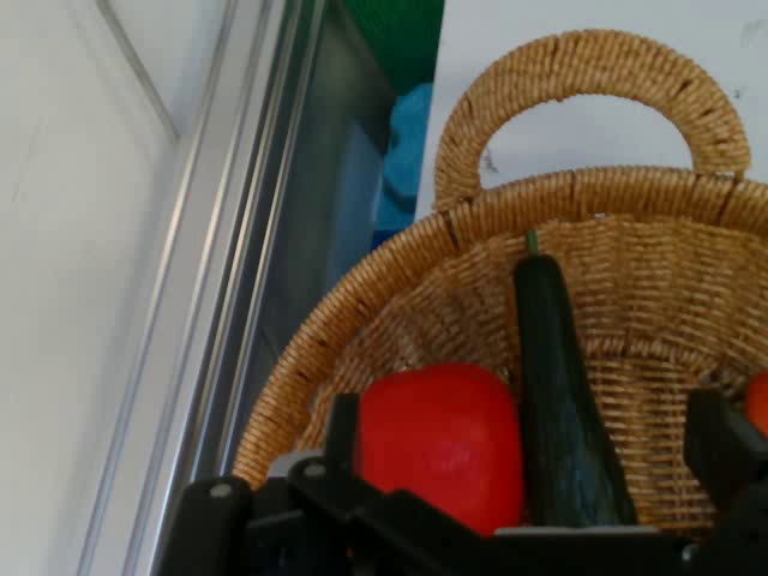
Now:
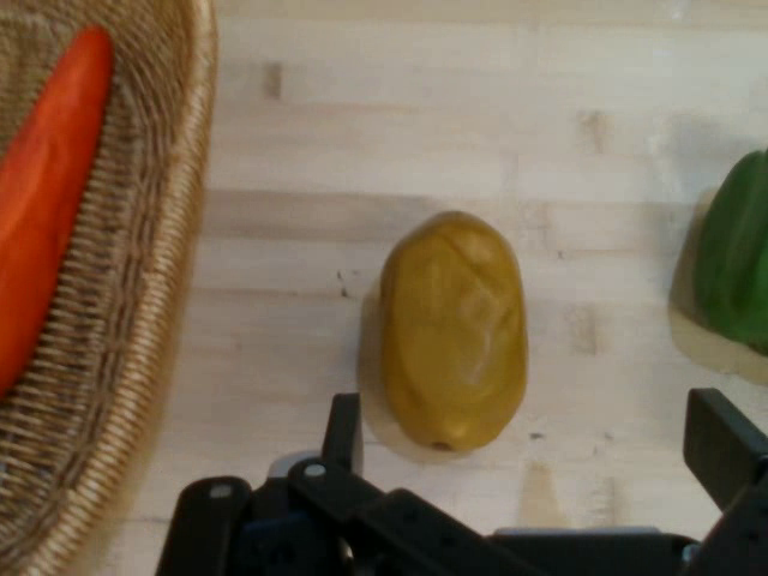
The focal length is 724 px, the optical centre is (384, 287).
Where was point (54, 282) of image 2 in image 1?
out of view
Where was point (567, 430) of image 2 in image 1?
out of view
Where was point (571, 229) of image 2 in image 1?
out of view
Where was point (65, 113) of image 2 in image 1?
out of view
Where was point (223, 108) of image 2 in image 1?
out of view
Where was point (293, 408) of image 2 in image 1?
out of view
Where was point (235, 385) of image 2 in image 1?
out of view
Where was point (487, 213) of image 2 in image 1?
out of view
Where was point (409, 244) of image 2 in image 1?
out of view
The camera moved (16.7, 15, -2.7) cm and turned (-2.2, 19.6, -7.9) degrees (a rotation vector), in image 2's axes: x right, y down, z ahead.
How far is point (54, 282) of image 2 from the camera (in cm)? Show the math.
Match in image 1: out of view, so can't triangulate
Depth by eye ~ 29.3 cm
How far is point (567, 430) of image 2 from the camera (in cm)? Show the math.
Match in image 1: out of view, so can't triangulate
Depth by eye ~ 28.8 cm
